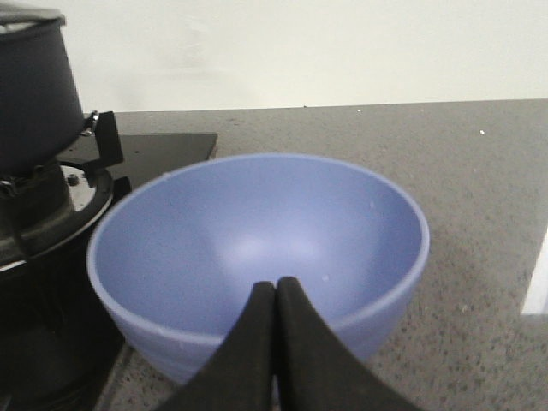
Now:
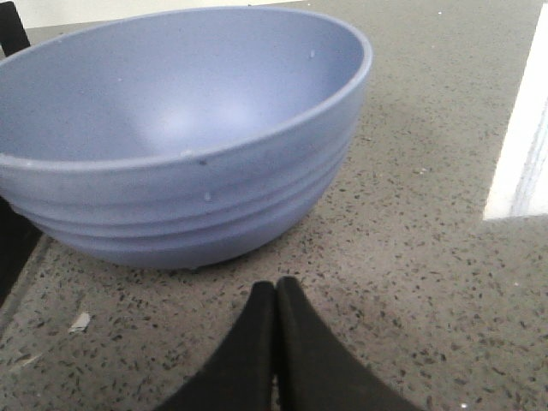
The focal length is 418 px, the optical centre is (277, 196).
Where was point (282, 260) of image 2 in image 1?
hidden
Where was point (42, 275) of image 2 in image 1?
[128, 378]
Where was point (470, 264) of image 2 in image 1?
out of view
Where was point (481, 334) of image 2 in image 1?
out of view
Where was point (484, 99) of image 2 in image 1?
[523, 235]
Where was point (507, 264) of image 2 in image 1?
out of view
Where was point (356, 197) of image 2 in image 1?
[403, 330]
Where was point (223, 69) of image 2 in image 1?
[291, 201]
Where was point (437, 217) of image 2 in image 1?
[478, 363]
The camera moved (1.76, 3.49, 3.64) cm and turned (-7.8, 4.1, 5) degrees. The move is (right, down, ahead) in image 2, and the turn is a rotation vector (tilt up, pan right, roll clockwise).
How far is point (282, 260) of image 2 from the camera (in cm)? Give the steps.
Match in image 1: hidden, so can't triangulate
Depth: about 17.4 cm
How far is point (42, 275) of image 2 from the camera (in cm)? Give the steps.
Match in image 1: (128, 378)
Lens distortion: small
Corrected for the turn = (128, 378) rotated by (7.8, -4.1, -5) degrees = (116, 331)
Parallax in x = 116 - 42 = 74 px
Pixels from centre = 116 - 277 = -161 px
Depth = (focal length * move right - pixels from centre * move ahead) / parallax = (418 * 1.76 - (-161) * 3.64) / 74 = (735.68 - (-586.04)) / 74 = 1321.72 / 74 = 17.9 cm
